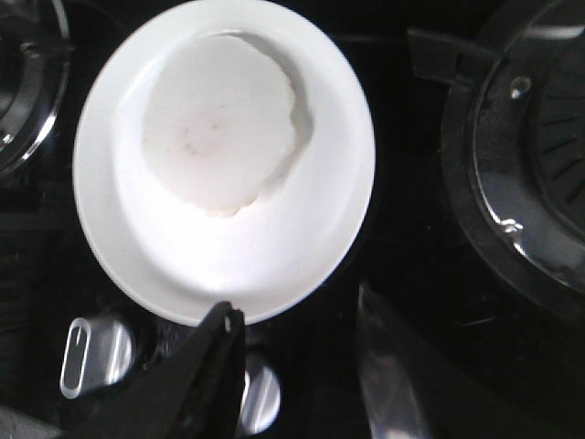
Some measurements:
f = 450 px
Q1. Camera distance of point 258,386?
1. 23.3 cm
2. 12.5 cm
A1. 1.

Q2. Of point 224,358 and point 15,387, which has the smaller depth?
1. point 15,387
2. point 224,358
A2. 2.

Q3. Find the difference in distance from the camera, point 72,226 versus point 232,423.
1. 21.6 cm
2. 6.8 cm
3. 12.2 cm
4. 3.9 cm
A3. 1.

Q4. Not the pixel distance, the real one: how far is point 15,387 from point 258,386?
1. 19.4 cm
2. 28.1 cm
A4. 1.

Q5. Which is closer: point 509,152, point 175,265?
1. point 175,265
2. point 509,152
A5. 2.

